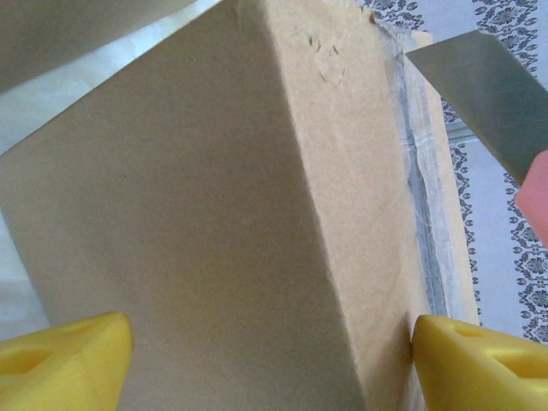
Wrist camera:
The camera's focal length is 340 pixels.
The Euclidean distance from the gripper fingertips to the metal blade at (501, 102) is 88 millimetres.
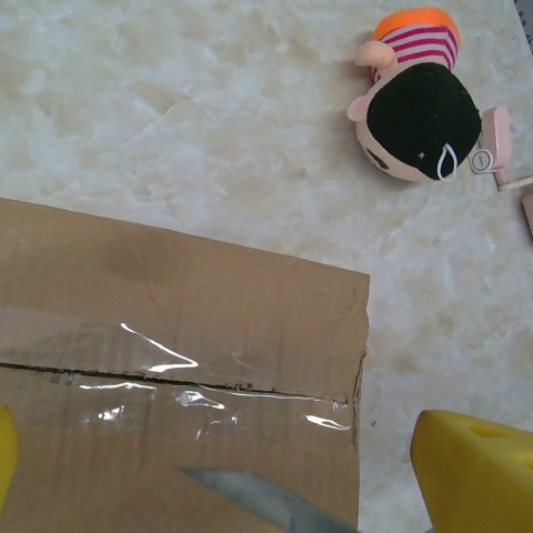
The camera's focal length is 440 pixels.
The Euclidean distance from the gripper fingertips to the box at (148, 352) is 99 millimetres.
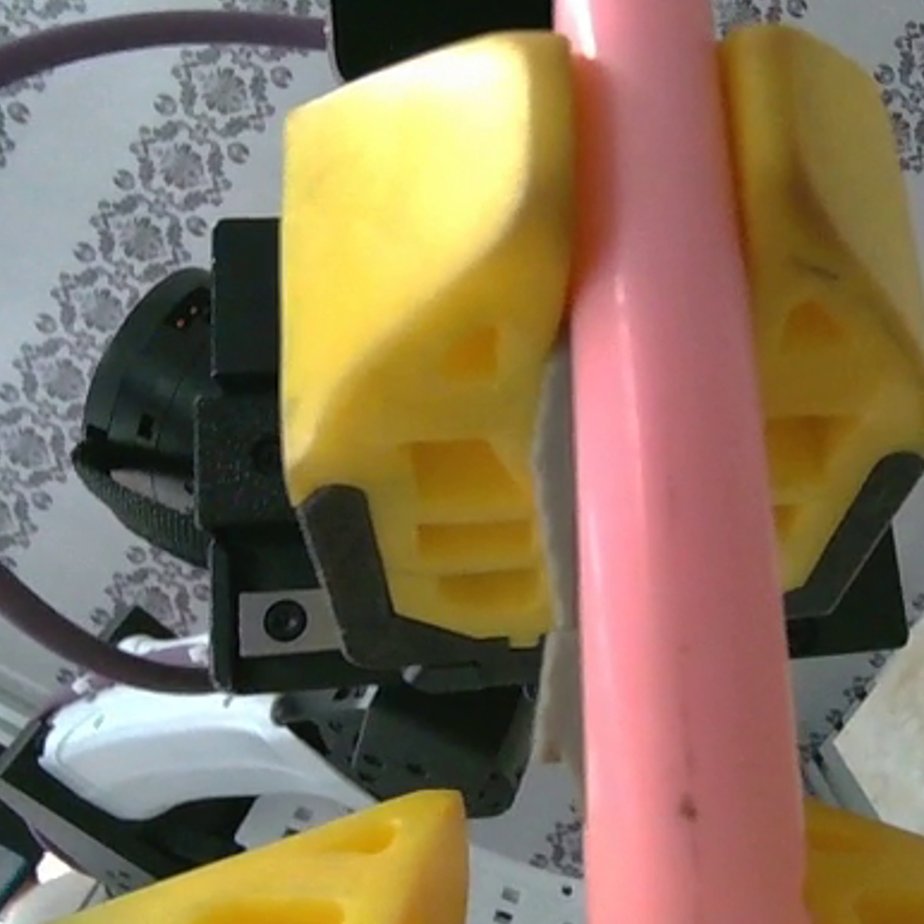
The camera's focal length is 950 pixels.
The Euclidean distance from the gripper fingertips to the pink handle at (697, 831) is 46 millimetres.
